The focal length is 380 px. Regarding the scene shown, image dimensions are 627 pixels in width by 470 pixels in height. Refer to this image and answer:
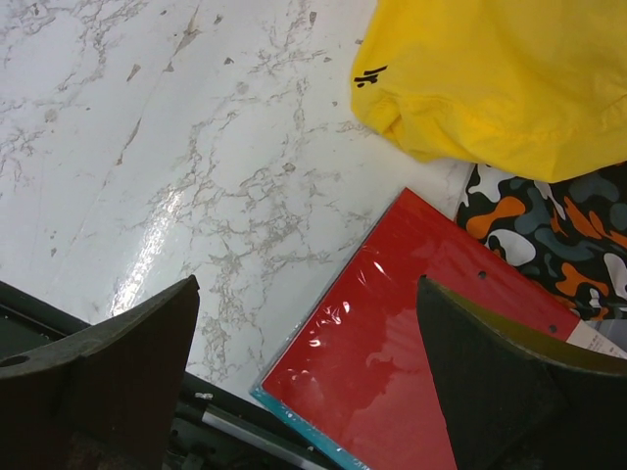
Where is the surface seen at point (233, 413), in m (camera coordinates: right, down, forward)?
(-0.078, 0.179, 0.382)

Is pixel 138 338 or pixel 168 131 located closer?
pixel 138 338

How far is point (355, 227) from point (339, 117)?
115 mm

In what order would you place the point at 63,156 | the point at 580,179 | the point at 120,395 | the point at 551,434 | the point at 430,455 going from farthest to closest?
the point at 63,156 > the point at 430,455 > the point at 580,179 > the point at 120,395 > the point at 551,434

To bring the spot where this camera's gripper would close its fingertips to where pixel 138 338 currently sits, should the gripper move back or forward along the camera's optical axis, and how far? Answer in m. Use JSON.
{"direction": "back", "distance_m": 0.052}

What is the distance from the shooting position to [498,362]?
85mm

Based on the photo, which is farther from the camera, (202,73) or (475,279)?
(202,73)

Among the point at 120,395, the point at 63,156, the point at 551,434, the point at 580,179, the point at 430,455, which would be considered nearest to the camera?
the point at 551,434

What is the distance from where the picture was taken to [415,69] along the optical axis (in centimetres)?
33.8

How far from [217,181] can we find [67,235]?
0.158 m

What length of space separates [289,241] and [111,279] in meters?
0.181

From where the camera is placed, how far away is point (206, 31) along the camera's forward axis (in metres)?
0.396

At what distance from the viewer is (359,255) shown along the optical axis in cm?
36.6

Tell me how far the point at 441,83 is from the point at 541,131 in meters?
0.089

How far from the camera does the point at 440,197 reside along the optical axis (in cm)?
39.6

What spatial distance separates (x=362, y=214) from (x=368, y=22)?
0.678ft

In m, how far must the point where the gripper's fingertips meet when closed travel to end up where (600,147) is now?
0.196

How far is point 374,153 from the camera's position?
396 millimetres

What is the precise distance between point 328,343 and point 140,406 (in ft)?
0.901

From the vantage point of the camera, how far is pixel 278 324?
0.383 m

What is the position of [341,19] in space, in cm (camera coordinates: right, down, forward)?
(3.2, -23.0, 40.3)

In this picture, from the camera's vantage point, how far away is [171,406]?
0.121 metres

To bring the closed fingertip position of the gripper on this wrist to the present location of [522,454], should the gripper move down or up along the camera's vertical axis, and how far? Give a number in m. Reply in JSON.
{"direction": "down", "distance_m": 0.024}

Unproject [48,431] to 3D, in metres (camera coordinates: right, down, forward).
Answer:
(-0.045, 0.033, 0.065)

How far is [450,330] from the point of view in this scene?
0.114 metres

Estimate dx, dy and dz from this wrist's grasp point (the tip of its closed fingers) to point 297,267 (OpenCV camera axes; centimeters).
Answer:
(-1.3, 1.1, 23.7)

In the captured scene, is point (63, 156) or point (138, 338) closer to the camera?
point (138, 338)
